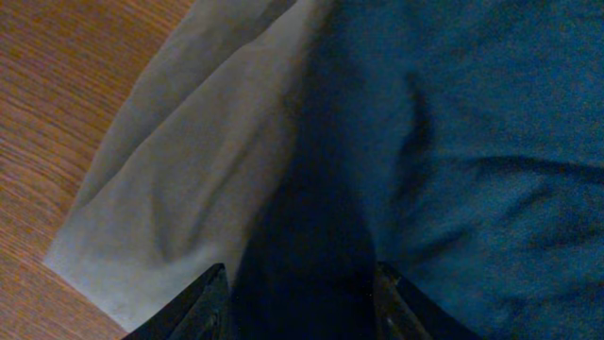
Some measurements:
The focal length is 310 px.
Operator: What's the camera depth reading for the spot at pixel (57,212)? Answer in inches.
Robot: 6.0 in.
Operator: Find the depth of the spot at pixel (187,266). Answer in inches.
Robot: 4.8 in.
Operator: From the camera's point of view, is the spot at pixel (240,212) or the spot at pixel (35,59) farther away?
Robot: The spot at pixel (35,59).
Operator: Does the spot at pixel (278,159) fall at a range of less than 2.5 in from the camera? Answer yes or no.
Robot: No.
